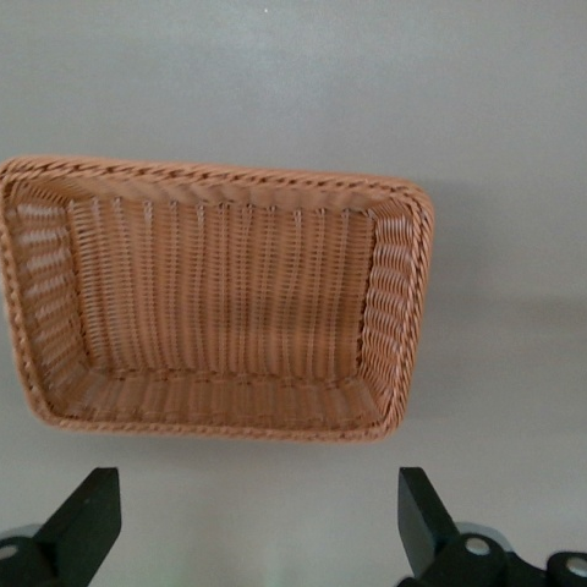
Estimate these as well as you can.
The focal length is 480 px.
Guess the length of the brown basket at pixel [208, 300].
13.5 in
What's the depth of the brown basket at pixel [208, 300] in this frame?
17.7 in
